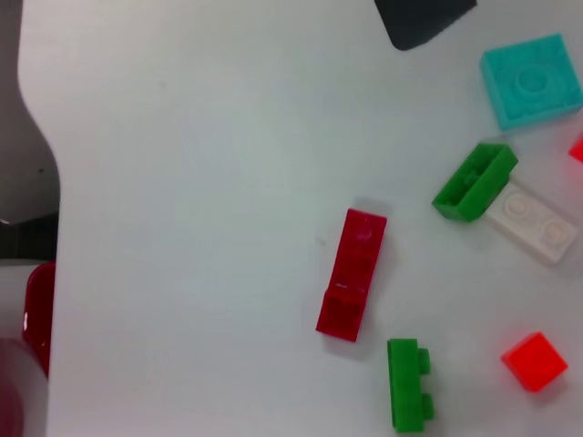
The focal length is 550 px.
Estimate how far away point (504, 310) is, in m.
0.211
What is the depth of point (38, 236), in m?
1.046
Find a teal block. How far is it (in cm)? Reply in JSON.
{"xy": [531, 78], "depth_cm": 22.0}
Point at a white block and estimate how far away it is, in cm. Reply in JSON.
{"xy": [531, 221], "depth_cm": 20.9}
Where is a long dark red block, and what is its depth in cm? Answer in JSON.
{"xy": [352, 274], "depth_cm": 21.1}
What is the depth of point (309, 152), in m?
0.233
